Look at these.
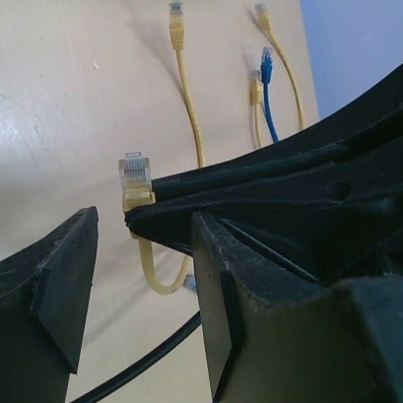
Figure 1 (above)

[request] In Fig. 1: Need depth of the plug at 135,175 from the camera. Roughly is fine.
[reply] Approx. 150 mm
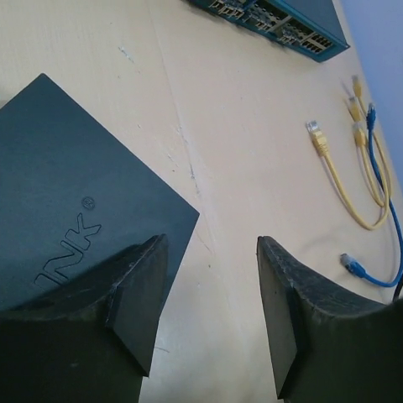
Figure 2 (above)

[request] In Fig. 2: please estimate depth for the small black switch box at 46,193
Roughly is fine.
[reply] Approx. 119 mm
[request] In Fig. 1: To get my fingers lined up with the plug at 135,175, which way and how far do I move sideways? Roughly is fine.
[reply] 3 mm to the left
